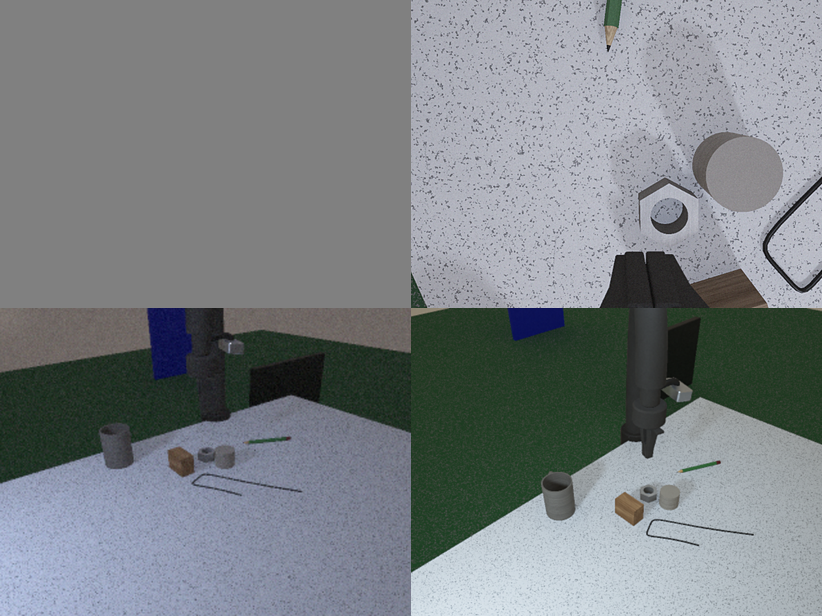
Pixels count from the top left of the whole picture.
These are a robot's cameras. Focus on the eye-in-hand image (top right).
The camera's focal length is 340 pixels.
Find the depth of the nut located at column 673, row 228. No need to be exact.
Answer: 0.23 meters
I want to know how far the surface at column 558, row 265 is from the cylinder located at column 738, row 170. No need to be exact.
Answer: 0.15 meters
how far is it the nut located at column 673, row 228 to the surface at column 438, row 193
No need to be exact.
Answer: 0.17 meters
Not the pixel distance, the real one: how far is the surface at column 795, row 240 from the surface at column 471, row 86? No need to be exact.
Answer: 0.26 meters
Hey, which is nearer the camera, the surface at column 769, row 89 or the cylinder located at column 738, row 170?
Answer: the cylinder located at column 738, row 170
How far is the surface at column 471, row 86 from me, looking through this camera? No need to be exact.
Answer: 0.23 meters
The surface at column 438, row 193 is how far from the camera? No need to be exact.
Answer: 0.24 meters
please estimate depth for the surface at column 465, row 1
No need to be exact.
Answer: 0.23 meters
